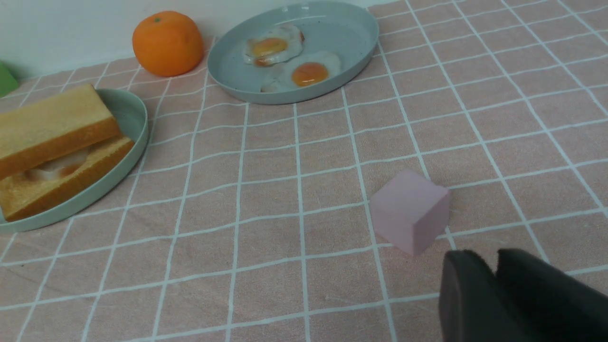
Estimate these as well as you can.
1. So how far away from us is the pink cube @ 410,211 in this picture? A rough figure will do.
The depth is 25 cm.
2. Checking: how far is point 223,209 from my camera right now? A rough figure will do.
Looks like 33 cm.
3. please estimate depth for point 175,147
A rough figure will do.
I'd say 40 cm.
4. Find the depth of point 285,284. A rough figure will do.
Estimated at 27 cm.
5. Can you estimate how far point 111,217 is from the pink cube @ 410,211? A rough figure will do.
The distance is about 24 cm.
